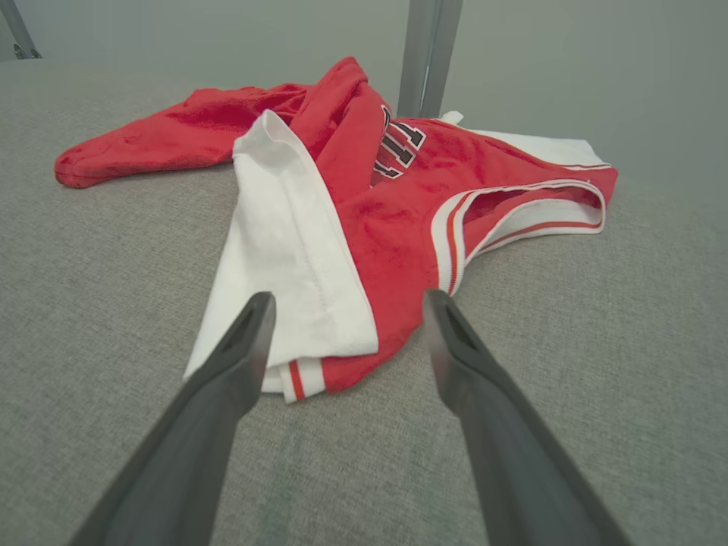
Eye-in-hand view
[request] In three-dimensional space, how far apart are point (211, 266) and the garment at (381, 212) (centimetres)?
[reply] My estimate is 9.5cm.
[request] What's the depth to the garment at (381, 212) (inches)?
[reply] It's 7.8in away.
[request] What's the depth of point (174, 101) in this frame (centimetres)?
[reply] Point (174, 101) sits about 33.2cm away.
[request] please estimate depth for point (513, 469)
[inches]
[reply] That's 2.5in.
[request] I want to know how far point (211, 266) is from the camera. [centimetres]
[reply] Roughly 19.5cm from the viewpoint.
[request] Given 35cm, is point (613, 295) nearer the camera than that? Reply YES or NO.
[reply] YES
